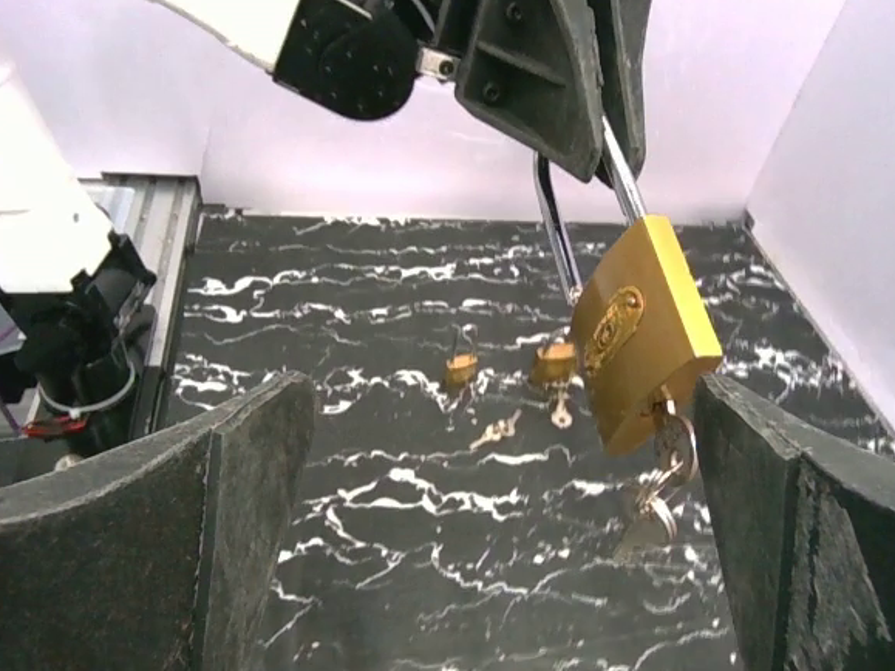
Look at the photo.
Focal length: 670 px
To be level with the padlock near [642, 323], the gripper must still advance 2.6 cm.
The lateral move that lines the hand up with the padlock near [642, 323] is 3.6 cm right.
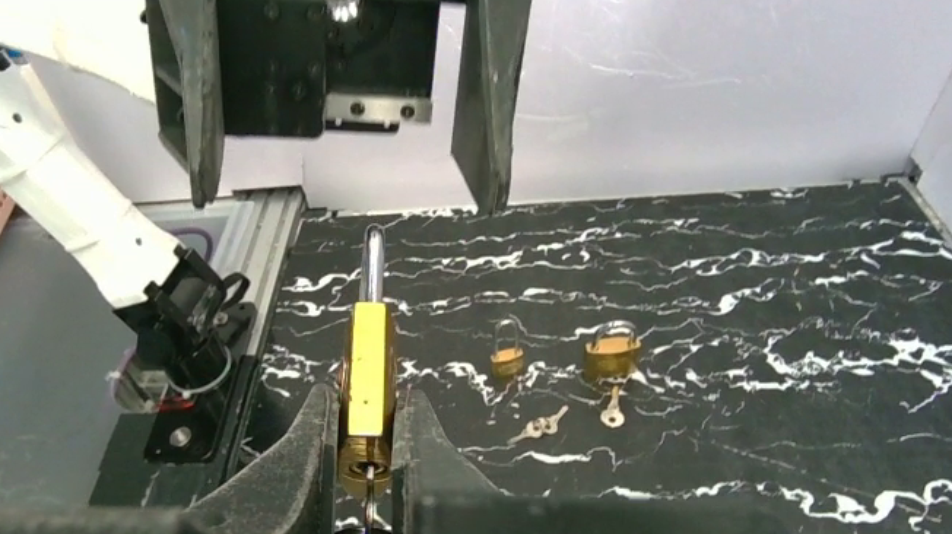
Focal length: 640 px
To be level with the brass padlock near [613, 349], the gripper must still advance 25.7 cm.
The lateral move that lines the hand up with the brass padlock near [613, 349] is 19.3 cm right.
